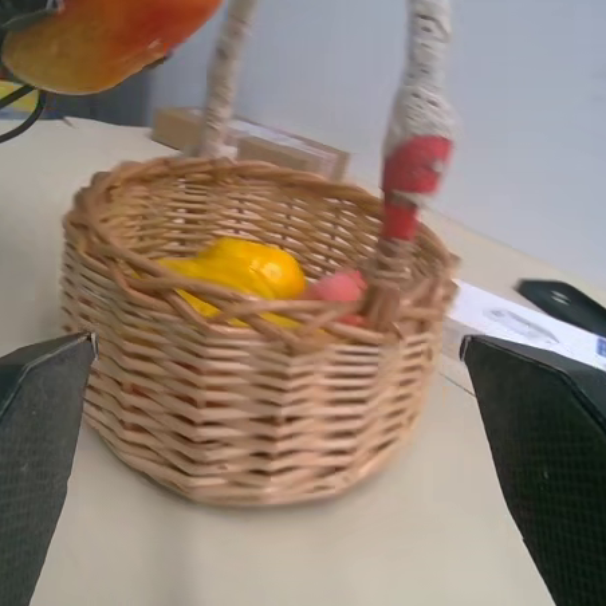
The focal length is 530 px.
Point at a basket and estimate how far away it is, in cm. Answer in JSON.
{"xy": [254, 412], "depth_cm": 20.4}
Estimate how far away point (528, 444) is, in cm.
7.7
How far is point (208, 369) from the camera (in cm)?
19.5
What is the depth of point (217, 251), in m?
0.335
